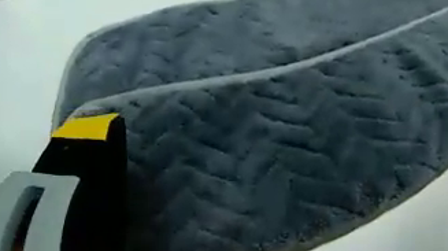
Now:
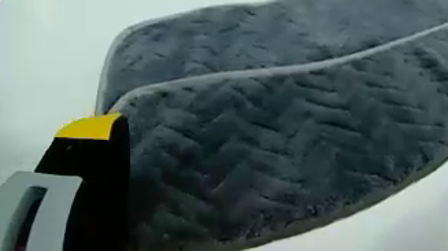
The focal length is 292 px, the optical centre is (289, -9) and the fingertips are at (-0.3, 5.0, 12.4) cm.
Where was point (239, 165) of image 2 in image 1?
[182, 191]
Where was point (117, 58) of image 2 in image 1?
[75, 68]
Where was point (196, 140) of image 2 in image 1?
[138, 163]
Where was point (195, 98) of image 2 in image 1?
[140, 114]
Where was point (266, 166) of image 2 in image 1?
[212, 194]
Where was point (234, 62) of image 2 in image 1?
[190, 70]
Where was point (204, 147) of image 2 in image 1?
[146, 171]
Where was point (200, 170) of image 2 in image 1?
[141, 196]
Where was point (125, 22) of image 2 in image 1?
[87, 29]
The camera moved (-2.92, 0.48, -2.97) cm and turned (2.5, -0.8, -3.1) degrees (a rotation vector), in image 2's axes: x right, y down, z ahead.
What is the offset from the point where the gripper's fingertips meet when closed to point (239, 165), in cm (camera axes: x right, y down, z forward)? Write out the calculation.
In image 1: (182, 191)
Lens distortion: too large to triangulate
Depth by eye ≈ 13.6 cm
Right of the camera ≈ -2.7 cm
Down from the camera ≈ 9.4 cm
Offset = (right, down, depth) - fingertips = (-2.7, 9.4, 13.6) - (-0.3, 5.0, 12.4) = (-2.4, 4.4, 1.2) cm
Between the fingers? no
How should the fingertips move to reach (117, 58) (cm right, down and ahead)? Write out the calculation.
In image 1: (75, 68)
Lens distortion: too large to triangulate
Depth by eye ≈ 21.6 cm
Right of the camera ≈ -14.9 cm
Down from the camera ≈ 5.8 cm
Offset = (right, down, depth) - fingertips = (-14.9, 5.8, 21.6) - (-0.3, 5.0, 12.4) = (-14.6, 0.8, 9.2) cm
Between the fingers? no
